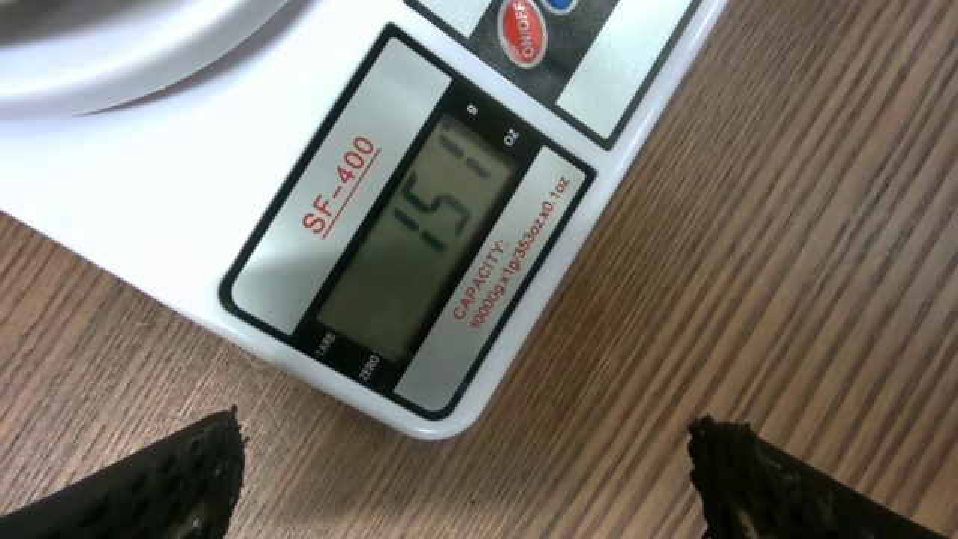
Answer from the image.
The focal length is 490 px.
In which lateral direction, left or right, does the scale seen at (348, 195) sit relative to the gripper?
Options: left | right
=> left
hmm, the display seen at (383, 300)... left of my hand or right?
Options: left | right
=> left
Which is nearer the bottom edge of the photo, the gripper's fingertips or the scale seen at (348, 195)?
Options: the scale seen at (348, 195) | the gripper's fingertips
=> the gripper's fingertips
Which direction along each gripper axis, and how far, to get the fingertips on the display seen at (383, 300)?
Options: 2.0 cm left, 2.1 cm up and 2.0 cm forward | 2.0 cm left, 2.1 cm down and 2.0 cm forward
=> 2.0 cm left, 2.1 cm up and 2.0 cm forward
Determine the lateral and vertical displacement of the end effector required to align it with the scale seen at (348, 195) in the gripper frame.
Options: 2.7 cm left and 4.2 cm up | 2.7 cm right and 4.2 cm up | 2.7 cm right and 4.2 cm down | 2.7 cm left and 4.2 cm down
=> 2.7 cm left and 4.2 cm up
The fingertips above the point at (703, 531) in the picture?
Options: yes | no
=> yes
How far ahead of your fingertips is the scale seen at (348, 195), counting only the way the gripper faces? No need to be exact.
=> 1 inch.
